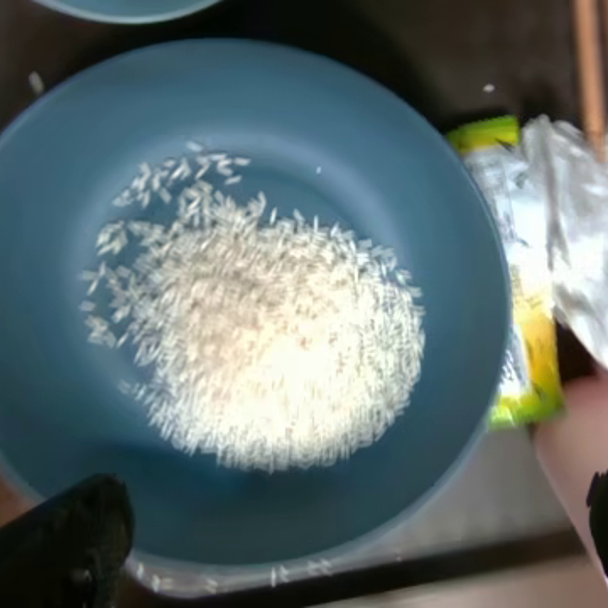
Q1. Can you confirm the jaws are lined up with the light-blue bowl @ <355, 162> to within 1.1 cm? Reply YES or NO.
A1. NO

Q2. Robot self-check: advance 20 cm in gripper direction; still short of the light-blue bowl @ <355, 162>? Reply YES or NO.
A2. NO

